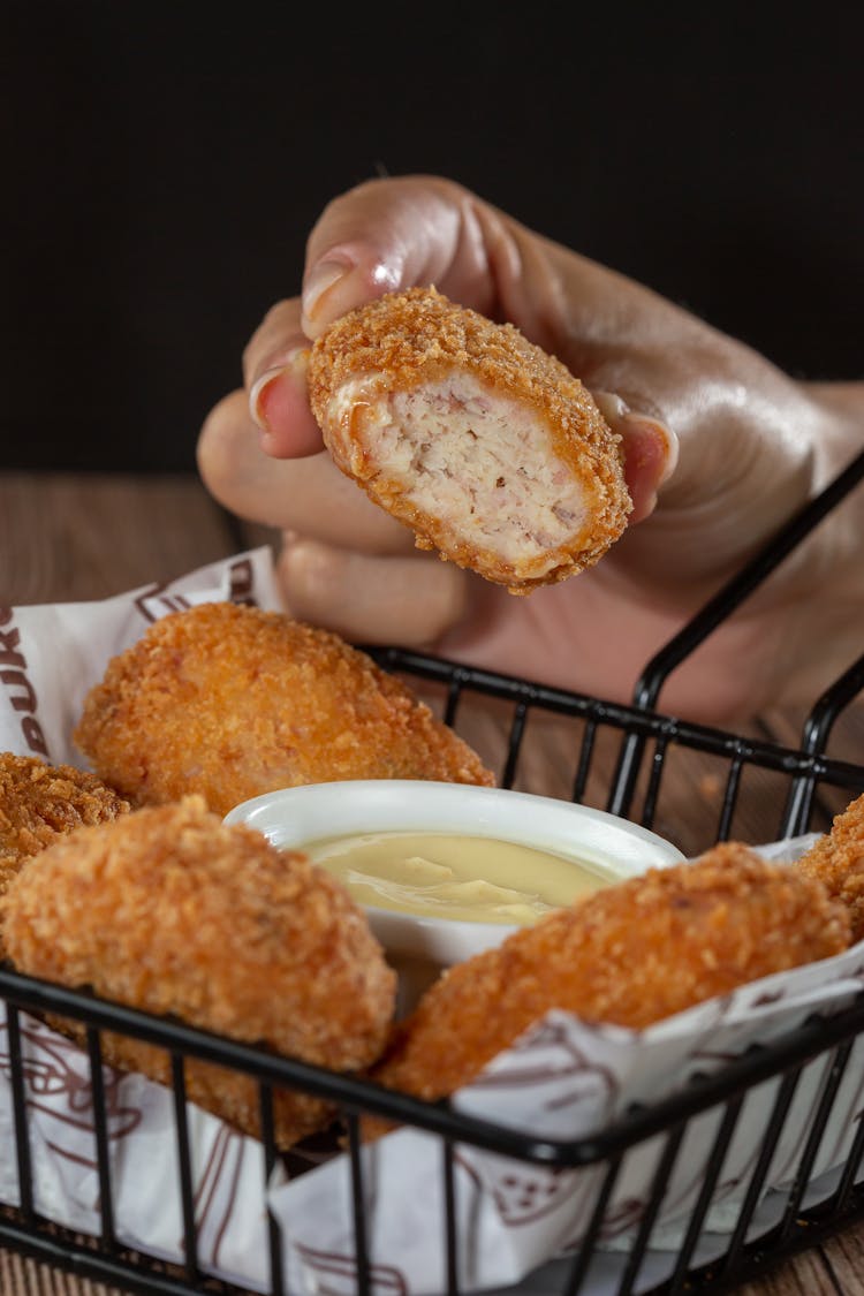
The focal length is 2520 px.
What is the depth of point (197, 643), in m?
0.466
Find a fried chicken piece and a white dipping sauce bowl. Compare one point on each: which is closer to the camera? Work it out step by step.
Fried chicken piece: at (616, 963), depth ~ 33.8 cm
White dipping sauce bowl: at (461, 818), depth ~ 42.6 cm
Depths: 33.8 < 42.6
Closer to the camera: fried chicken piece
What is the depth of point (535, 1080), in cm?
31.4
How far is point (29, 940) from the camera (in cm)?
34.6
